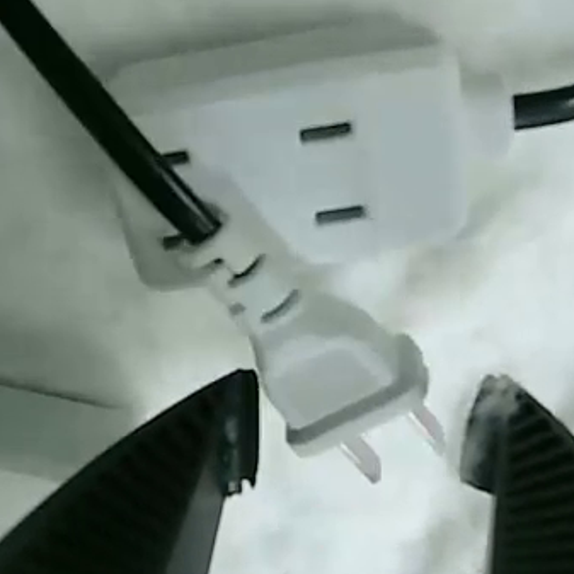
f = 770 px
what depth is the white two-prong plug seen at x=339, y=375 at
That's 12 centimeters.
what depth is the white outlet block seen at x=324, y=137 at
That's 11 centimeters.
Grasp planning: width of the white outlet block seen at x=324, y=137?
I'd put it at 4 centimeters.
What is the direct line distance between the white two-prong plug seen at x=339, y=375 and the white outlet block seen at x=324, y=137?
About 4 centimeters.
